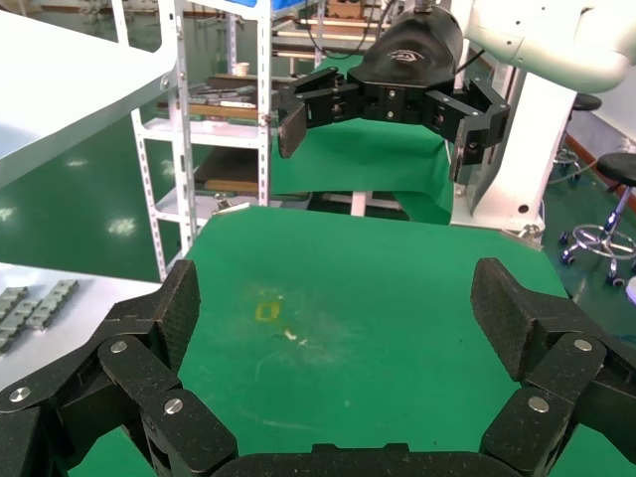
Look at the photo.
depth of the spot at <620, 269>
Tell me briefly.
Around 2274 mm.

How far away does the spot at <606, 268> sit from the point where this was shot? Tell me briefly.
I'd estimate 2266 mm.

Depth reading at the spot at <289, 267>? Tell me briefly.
Maybe 663 mm.

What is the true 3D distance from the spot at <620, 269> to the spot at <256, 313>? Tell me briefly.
They're about 2367 mm apart.

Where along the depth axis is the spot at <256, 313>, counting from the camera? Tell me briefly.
About 579 mm.

